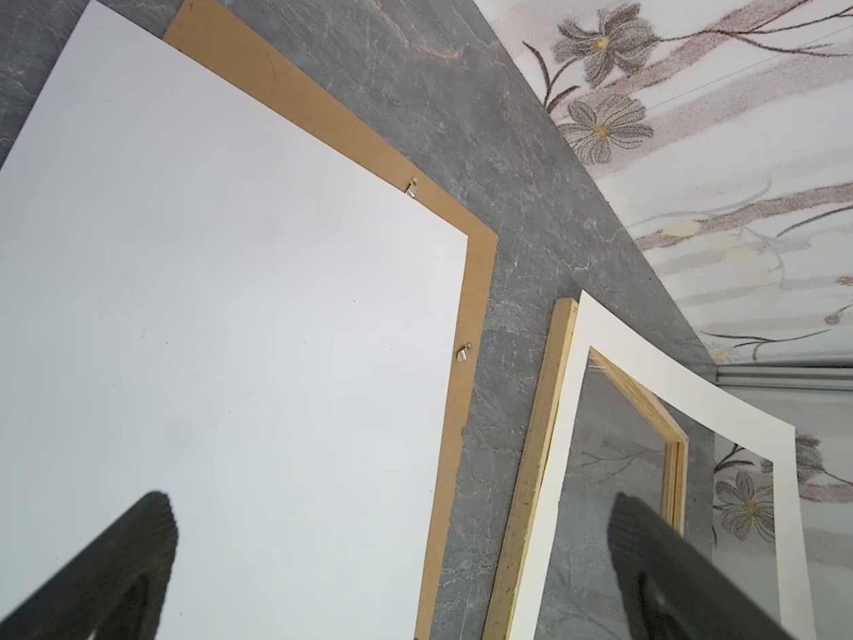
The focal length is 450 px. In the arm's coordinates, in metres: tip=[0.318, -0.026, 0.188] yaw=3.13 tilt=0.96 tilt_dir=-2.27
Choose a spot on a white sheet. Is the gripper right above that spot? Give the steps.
White sheet: at (192, 316)
Spot straight below the gripper: (147, 430)
Error right in the image ≈ 0.016 m
Error up in the image ≈ 0.053 m
Image right, in the arm's axes = (cos(yaw), sin(yaw)) = (cos(3.13), sin(3.13)) = (-1.000, 0.012)
Image up, in the arm's axes = (-sin(yaw), cos(yaw)) = (-0.012, -1.000)
Move = error right * image right + error up * image up = 0.016 * (-1.000, 0.012) + 0.053 * (-0.012, -1.000) = (-0.017, -0.053) m
Target = tip + move = (0.318, -0.026) + (-0.017, -0.053) = (0.301, -0.079) m
Length of the move = sqrt((-0.017)^2 + (-0.053)^2) = 0.056 m
Lined up (within 0.02 m)? 0.056 >= 0.02, so no
